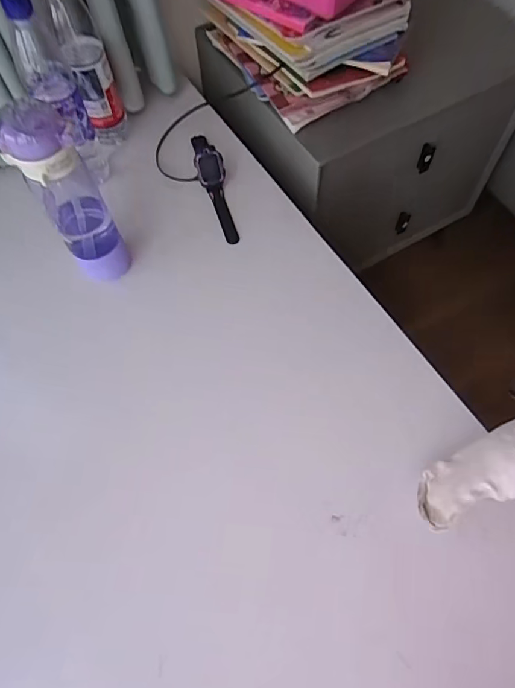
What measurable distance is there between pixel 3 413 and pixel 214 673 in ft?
3.299

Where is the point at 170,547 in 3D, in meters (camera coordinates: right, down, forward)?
(-0.284, 0.681, 1.349)

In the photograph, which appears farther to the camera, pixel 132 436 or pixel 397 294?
pixel 132 436

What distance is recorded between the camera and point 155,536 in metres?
1.351

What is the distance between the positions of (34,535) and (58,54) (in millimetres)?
1201

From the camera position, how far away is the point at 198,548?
1352mm

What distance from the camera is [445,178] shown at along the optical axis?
943mm

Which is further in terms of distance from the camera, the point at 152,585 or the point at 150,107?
the point at 152,585

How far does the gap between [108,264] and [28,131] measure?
0.589 feet

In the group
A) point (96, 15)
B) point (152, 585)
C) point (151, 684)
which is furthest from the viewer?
point (152, 585)

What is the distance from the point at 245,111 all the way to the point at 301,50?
0.146 m

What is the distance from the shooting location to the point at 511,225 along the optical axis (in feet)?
3.562

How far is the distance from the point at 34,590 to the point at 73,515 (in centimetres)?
23.0

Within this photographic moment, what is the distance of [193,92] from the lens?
32.28 inches

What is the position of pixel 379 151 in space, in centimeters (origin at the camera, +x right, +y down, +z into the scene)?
(20.9, -31.2, 77.5)

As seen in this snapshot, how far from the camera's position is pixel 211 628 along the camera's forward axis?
120.9cm

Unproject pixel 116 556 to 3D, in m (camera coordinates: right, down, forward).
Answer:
(-0.440, 0.677, 1.288)

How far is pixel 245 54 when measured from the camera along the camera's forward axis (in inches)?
29.27

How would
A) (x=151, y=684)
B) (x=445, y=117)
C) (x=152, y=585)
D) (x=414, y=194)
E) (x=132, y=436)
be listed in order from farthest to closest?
(x=132, y=436)
(x=152, y=585)
(x=151, y=684)
(x=414, y=194)
(x=445, y=117)

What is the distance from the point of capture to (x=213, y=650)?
1.174 m

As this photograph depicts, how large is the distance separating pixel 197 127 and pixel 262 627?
51.82 inches

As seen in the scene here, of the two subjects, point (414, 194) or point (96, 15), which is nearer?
point (96, 15)

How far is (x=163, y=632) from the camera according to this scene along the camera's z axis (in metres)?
1.170
